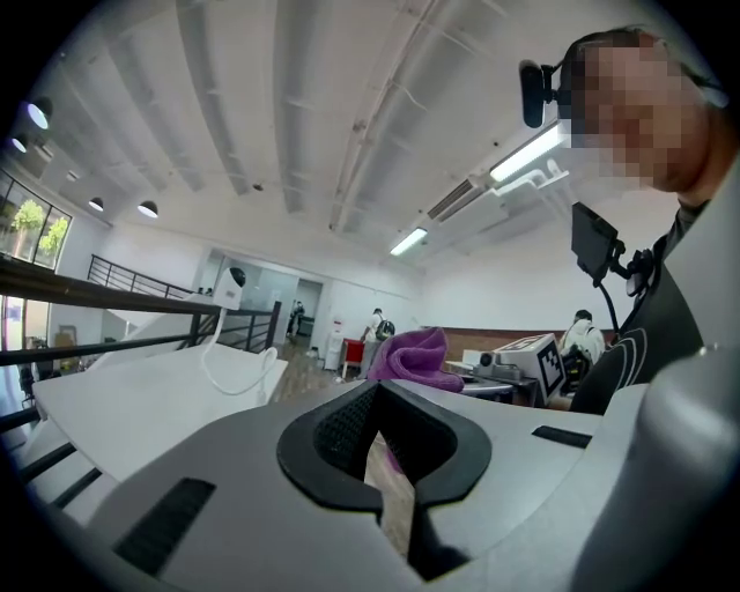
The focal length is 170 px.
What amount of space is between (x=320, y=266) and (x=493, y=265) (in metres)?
4.058

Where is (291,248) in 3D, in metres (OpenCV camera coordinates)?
(-2.235, -1.234, 4.278)

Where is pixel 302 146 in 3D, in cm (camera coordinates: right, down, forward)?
(-128.3, -257.1, 235.2)

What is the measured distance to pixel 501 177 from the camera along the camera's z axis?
1502 mm

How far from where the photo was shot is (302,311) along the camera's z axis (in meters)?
6.849

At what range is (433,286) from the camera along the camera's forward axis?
4.833m

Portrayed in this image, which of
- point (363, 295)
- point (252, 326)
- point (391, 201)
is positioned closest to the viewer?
point (252, 326)

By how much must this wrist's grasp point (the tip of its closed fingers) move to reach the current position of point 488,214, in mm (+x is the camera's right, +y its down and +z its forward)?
(1558, -1178, 1973)

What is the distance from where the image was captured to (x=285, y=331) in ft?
18.548

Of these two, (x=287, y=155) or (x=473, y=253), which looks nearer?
(x=287, y=155)

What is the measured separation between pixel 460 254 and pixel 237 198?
246.63 inches

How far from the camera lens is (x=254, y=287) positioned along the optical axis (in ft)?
17.794

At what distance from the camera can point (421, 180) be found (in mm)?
2568

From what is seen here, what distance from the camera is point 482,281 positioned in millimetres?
3316

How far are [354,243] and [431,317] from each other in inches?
117.74

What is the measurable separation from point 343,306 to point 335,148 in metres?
3.519

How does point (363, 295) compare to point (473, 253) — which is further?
point (363, 295)

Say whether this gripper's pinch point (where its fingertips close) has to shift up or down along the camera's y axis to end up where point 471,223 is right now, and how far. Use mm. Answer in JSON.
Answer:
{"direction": "up", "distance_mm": 1144}

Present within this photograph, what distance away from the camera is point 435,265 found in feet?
16.050

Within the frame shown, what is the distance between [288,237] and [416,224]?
129.68 inches

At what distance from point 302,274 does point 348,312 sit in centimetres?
253.2

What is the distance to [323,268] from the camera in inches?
177.07

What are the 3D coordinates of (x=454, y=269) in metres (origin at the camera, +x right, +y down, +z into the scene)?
(1.954, -0.615, 4.129)

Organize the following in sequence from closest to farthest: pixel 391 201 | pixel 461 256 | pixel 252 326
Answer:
pixel 252 326, pixel 391 201, pixel 461 256

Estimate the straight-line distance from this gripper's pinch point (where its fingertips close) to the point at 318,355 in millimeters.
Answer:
5610

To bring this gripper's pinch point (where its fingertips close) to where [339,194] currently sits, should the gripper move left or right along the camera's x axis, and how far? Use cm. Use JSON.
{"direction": "left", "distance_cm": 77.4}
